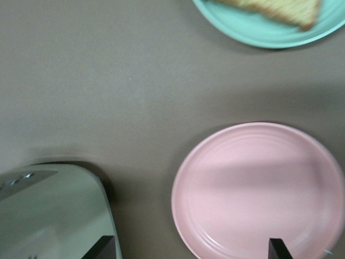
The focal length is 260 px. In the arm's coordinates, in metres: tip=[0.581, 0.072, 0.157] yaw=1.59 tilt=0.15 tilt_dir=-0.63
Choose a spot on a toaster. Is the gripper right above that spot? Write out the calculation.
Toaster: pixel (49, 225)
Spot straight below the gripper: (211, 179)
Error right in the picture ~ -0.134 m
Error up in the picture ~ -0.010 m
Picture right, in the arm's axes = (cos(yaw), sin(yaw)) = (cos(1.59), sin(1.59)) = (-0.019, 1.000)
Picture up, in the arm's axes = (-sin(yaw), cos(yaw)) = (-1.000, -0.019)
Move = error right * picture right + error up * picture up = -0.134 * (-0.019, 1.000) + (-0.010) * (-1.000, -0.019) = (0.013, -0.134) m
Goal = tip + move = (0.581, 0.072) + (0.013, -0.134) = (0.594, -0.062) m
Length of the move = sqrt(0.013**2 + (-0.134)**2) = 0.135 m
Lined up (within 0.02 m)? 0.135 >= 0.02, so no
